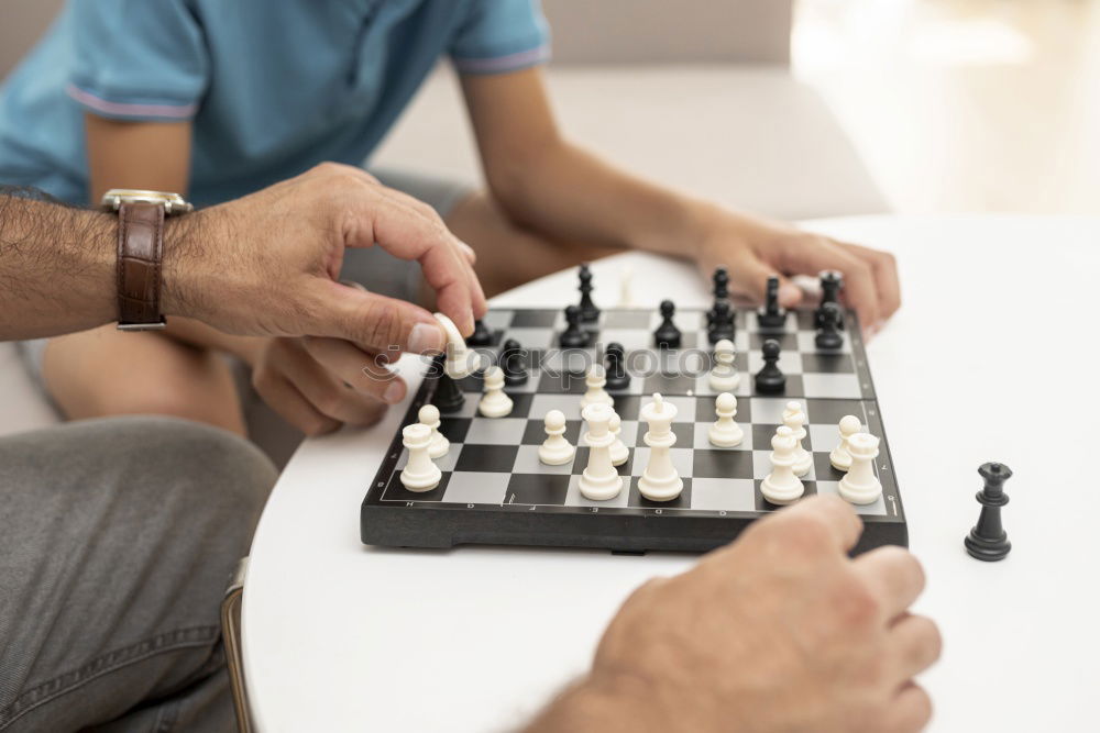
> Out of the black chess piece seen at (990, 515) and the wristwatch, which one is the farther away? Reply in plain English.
The wristwatch is further away.
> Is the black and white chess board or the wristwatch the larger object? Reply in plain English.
That's the black and white chess board.
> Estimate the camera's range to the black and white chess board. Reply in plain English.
I'd estimate 0.698 metres.
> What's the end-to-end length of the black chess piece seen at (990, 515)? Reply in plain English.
0.043 metres, roughly.
